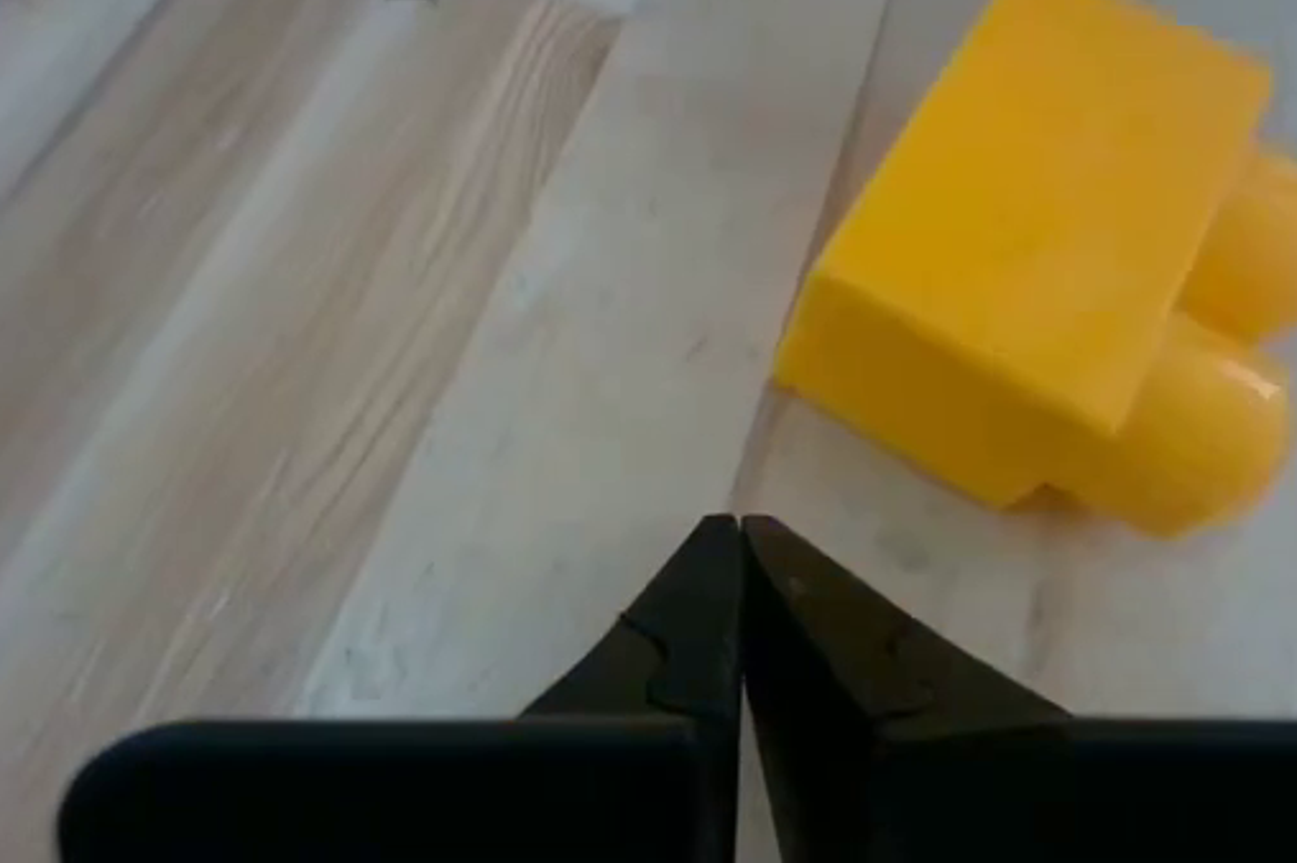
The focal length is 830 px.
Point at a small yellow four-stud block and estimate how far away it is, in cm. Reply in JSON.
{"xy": [1083, 241], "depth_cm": 9.8}
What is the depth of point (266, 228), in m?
0.128
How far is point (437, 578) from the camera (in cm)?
11.0
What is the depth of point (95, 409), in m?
0.116
